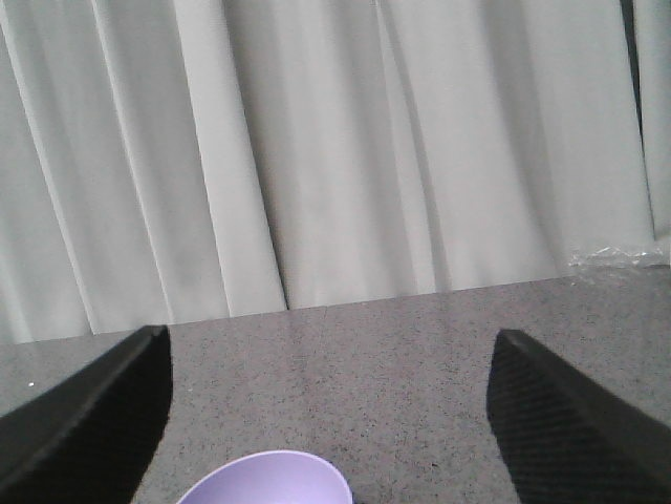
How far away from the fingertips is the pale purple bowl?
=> 33.4 centimetres.
